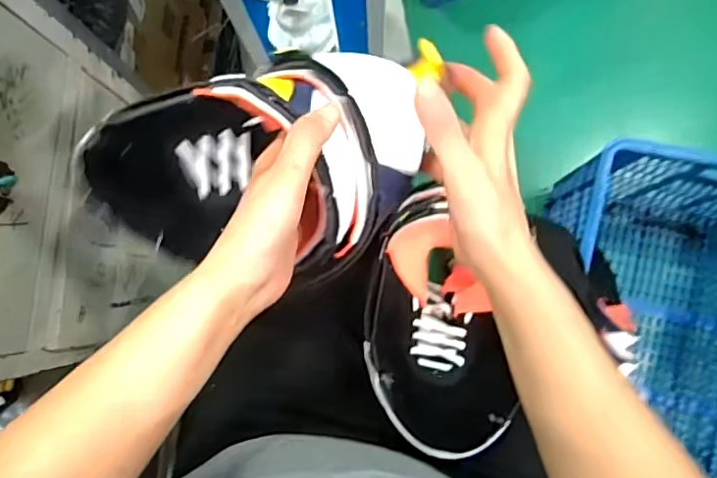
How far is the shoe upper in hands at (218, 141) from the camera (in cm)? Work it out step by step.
Edges: (82, 178), (425, 147)
True span ≈ 24.6 cm
Apparent span = √((425 − 82)² + (178 − 147)²) = 344 px
Focal length ≈ 550 px
Distance from the camera = focal length × true span / apparent span = 550 × 24.6 / 344 = 39.3 cm
